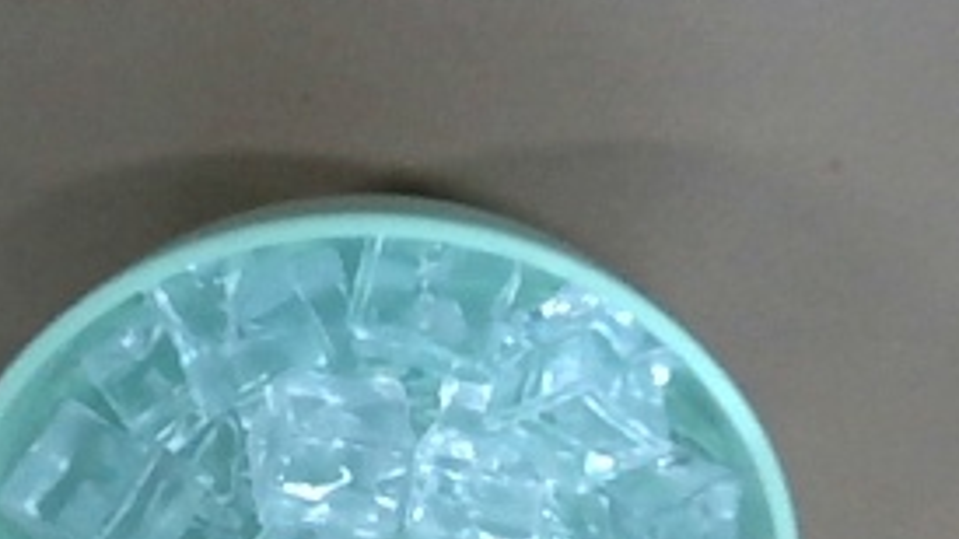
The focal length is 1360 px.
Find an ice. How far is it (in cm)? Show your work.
Location: (334, 435)
Edges: (252, 451), (406, 458)
Size in pixels = √((406 - 252)² + (458 - 451)²) = 154 px
Real size ≈ 2.6 cm
Distance = focal length · real size / size in pixels = 1360 · 2.6 / 154 = 23.0 cm
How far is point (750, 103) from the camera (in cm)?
23.4
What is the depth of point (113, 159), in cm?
23.6
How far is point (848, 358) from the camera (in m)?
0.25
